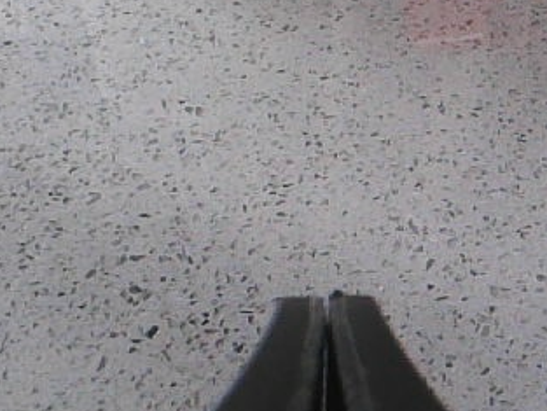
more remote of the spot at x=221, y=51 and the spot at x=240, y=345:
the spot at x=221, y=51
camera depth of the spot at x=507, y=380:
22.8 cm
the spot at x=90, y=385 camera depth:
23.1 cm
